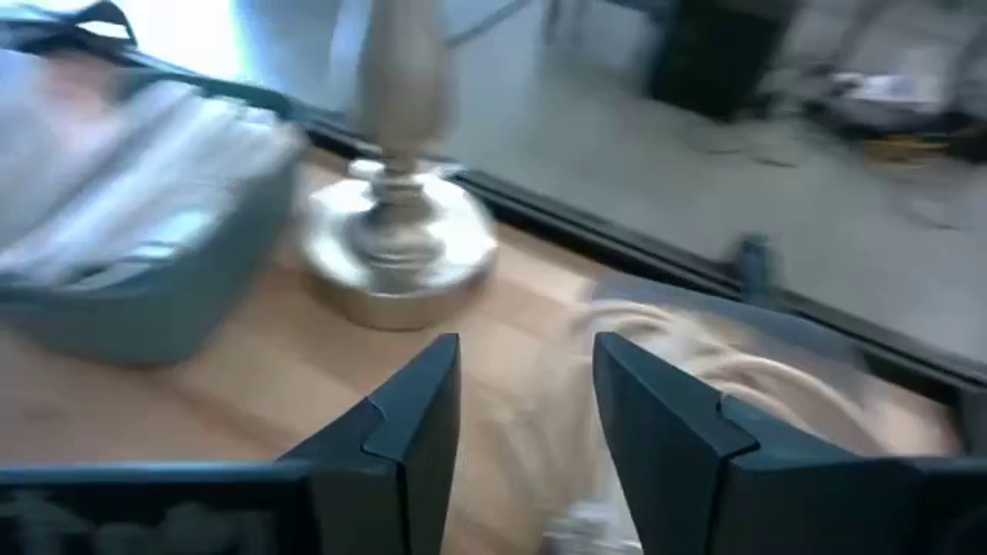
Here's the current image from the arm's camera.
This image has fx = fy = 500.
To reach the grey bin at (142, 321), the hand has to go left.
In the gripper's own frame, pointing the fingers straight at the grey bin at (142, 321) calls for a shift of 184 mm to the left and 52 mm down.
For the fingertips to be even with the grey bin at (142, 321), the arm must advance 127 mm.
